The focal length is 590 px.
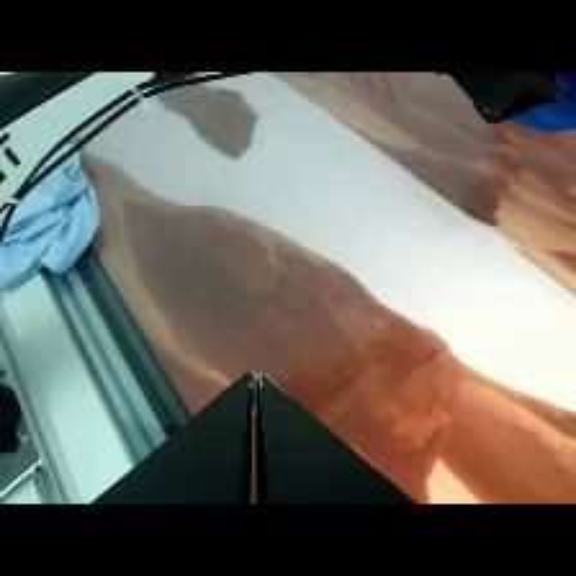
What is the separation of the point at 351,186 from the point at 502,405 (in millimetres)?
286

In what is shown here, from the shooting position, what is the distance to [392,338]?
1.745ft

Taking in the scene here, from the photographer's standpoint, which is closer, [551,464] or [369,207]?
[551,464]

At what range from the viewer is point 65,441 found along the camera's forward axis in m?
0.650

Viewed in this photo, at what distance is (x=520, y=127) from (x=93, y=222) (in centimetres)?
53.0

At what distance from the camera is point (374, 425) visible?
504 millimetres

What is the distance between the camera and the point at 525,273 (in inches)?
20.00

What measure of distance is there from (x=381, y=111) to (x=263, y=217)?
17.8 cm

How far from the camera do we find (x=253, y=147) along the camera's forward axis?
736 mm

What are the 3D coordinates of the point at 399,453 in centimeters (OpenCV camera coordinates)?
(12.3, 11.1, 48.4)

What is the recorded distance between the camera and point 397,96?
66.9 centimetres

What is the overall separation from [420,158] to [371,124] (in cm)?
8.2

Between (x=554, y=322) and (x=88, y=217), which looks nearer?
(x=554, y=322)

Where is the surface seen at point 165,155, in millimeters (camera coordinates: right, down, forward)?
(-115, -223, 810)

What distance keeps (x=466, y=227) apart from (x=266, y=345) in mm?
221

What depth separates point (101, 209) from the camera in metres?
0.823

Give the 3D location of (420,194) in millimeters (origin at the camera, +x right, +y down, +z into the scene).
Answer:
(171, -124, 592)

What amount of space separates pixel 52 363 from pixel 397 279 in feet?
1.375

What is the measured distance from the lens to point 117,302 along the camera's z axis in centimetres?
72.6

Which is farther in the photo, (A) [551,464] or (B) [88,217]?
(B) [88,217]

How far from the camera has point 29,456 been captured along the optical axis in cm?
64.1
